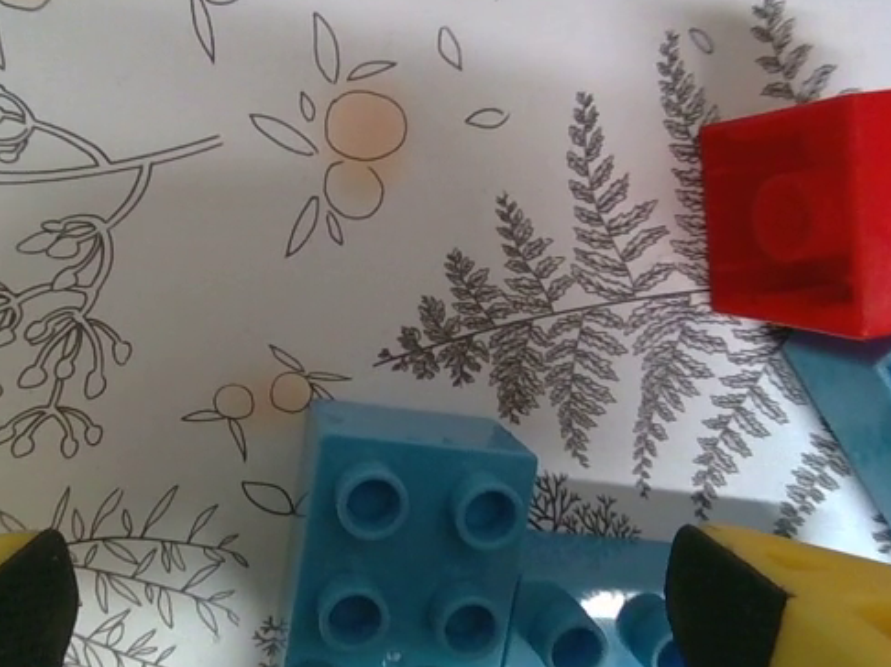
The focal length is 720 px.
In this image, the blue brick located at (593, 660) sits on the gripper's right.
